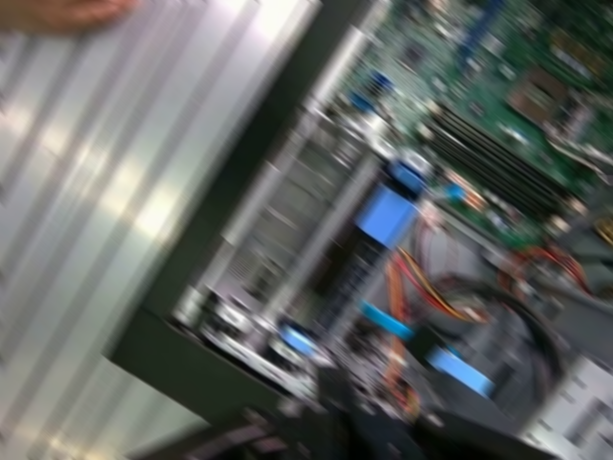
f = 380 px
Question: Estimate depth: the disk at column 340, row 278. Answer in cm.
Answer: The depth at the disk at column 340, row 278 is 20.8 centimetres.

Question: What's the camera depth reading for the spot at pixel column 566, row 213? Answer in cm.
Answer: Measured from the camera, the spot at pixel column 566, row 213 is 31.3 centimetres away.

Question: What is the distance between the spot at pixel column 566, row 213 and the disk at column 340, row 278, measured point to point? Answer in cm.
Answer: The actual distance between the spot at pixel column 566, row 213 and the disk at column 340, row 278 is close to 22.8 centimetres.

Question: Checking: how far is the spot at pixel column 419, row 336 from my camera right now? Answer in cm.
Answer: The spot at pixel column 419, row 336 sits 15.8 centimetres from the camera.

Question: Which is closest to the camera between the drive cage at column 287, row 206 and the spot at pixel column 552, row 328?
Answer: When the drive cage at column 287, row 206 and the spot at pixel column 552, row 328 are compared by distance to the camera, the closer is the spot at pixel column 552, row 328.

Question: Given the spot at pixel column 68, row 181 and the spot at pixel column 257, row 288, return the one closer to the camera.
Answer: Between the spot at pixel column 257, row 288 and the spot at pixel column 68, row 181, the nearer to the camera turns out to be the spot at pixel column 257, row 288.

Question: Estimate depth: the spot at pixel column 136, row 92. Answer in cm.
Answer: In camera coordinates, the spot at pixel column 136, row 92 has a depth of 34.9 centimetres.

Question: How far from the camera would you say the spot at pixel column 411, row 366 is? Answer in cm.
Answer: The estimated depth of the spot at pixel column 411, row 366 from the camera is 36.8 centimetres.

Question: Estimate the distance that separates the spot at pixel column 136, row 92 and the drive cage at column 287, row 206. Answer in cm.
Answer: The direct distance between the spot at pixel column 136, row 92 and the drive cage at column 287, row 206 works out to 17.6 centimetres.

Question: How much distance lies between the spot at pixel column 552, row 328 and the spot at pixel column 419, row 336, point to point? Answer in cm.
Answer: Measured point to point, the spot at pixel column 552, row 328 and the spot at pixel column 419, row 336 are 18.1 centimetres apart.

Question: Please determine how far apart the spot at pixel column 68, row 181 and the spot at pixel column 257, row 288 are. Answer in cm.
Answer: The spot at pixel column 68, row 181 and the spot at pixel column 257, row 288 sit about 23.8 centimetres from each other.

